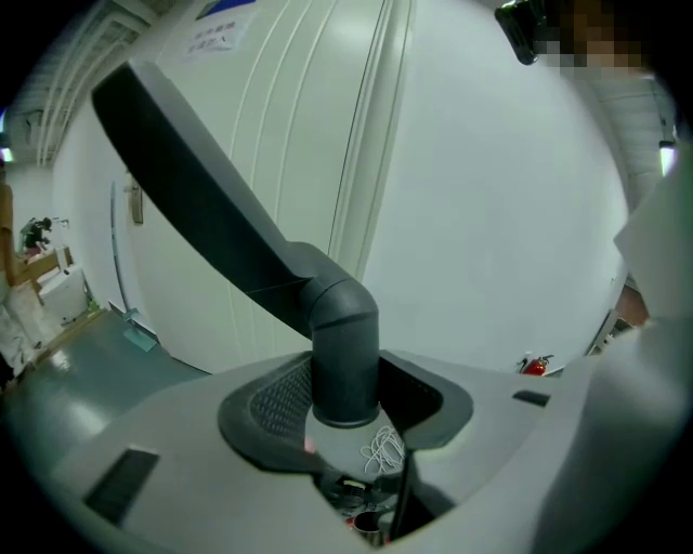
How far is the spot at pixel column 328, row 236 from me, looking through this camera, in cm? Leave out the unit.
44.5
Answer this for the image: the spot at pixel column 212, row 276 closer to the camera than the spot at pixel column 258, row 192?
no
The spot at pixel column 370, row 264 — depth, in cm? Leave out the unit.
46.4
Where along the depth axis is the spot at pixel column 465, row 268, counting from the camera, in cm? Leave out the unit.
46.7
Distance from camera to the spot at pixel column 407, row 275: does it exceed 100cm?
no
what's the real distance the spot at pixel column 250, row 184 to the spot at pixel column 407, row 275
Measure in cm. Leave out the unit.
52.3
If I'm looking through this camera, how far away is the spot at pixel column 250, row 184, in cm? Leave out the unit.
38.0
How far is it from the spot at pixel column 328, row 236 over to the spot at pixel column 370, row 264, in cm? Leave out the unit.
14.3
